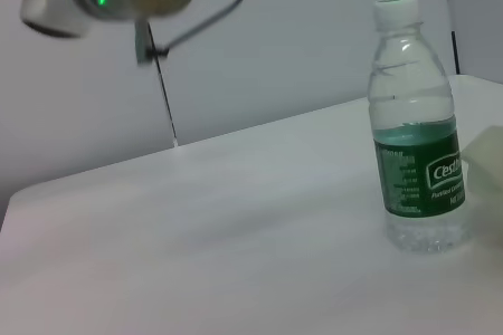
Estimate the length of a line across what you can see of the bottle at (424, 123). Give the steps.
Real span ≈ 5.7 cm
Endpoints: (373, 131), (455, 119)
Span in pixels = √((455 - 373)² + (131 - 119)²) = 83 px
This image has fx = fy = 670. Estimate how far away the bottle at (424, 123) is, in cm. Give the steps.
Distance from the camera = focal length · real span / span in pixels = 670 · 5.7 / 83 = 46.0 cm
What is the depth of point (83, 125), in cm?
83.2
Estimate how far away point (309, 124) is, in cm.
84.5
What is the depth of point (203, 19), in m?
0.859
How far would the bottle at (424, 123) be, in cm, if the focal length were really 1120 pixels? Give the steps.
Distance from the camera = focal length · real span / span in pixels = 1120 · 5.7 / 83 = 76.9 cm
